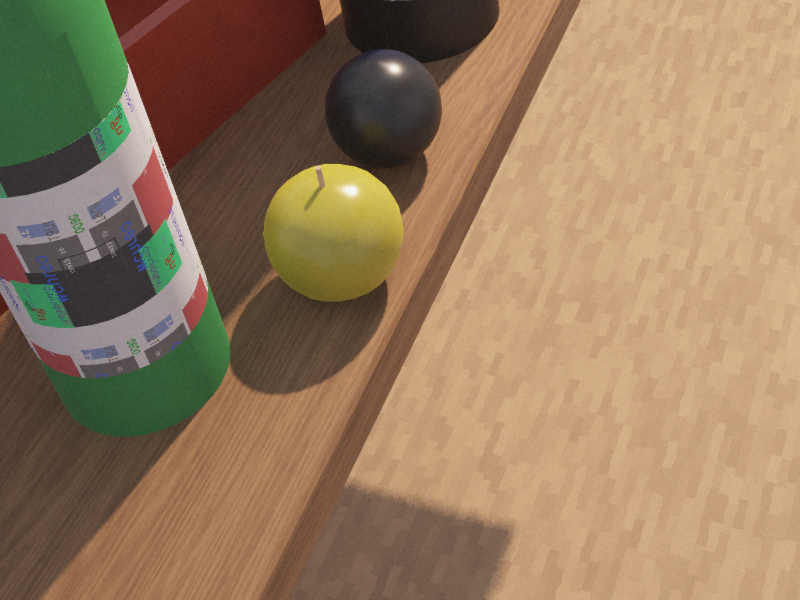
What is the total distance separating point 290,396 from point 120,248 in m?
0.11

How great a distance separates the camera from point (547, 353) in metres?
1.36

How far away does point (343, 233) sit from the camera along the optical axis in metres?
0.49

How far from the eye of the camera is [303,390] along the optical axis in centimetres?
49.6

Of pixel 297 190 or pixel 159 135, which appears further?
pixel 159 135

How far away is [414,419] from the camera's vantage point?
1.32 m

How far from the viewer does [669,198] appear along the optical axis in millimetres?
1504

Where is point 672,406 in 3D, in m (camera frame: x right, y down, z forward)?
(0.299, 0.117, 1.290)

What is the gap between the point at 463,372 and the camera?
4.459 feet

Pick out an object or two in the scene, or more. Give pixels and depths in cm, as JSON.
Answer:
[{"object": "ball", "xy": [383, 109], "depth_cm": 54.1}]

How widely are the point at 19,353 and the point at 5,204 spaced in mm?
155

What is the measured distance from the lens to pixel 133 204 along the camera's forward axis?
41.7cm

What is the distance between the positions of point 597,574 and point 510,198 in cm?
55.4

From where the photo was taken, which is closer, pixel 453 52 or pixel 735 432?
pixel 453 52

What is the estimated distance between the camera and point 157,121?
58.3cm

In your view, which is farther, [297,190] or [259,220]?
[259,220]

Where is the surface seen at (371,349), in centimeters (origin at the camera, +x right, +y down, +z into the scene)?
(-1.2, 2.1, 50.6)
